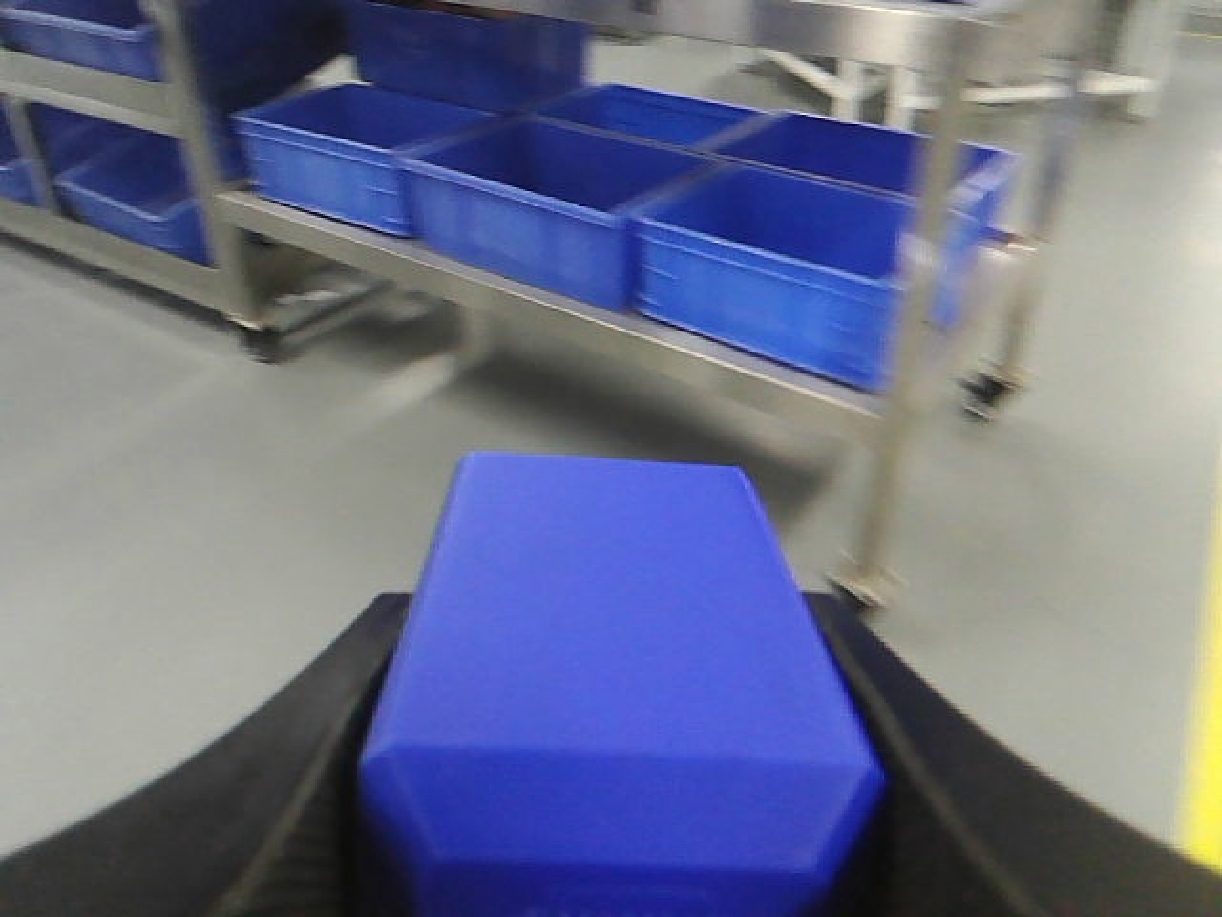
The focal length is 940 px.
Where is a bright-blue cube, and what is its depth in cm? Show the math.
Location: (617, 730)
Opposite edges: (386, 685), (841, 685)
Apparent size = 841 − 386 = 455 px
Real size ≈ 4.6 cm
Depth = focal length × real size ÷ apparent size = 940 × 4.6 ÷ 455 = 9.5 cm
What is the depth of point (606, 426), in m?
1.94
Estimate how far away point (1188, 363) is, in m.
2.16
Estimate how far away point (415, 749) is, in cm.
8.7
